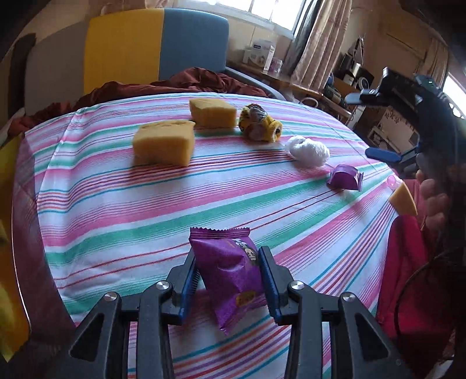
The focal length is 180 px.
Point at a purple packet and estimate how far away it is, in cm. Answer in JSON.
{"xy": [230, 274], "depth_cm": 8.9}
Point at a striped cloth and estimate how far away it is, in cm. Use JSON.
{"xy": [116, 222], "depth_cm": 12.7}
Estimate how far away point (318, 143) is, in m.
0.246
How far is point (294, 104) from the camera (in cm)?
53.0
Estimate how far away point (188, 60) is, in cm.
67.5
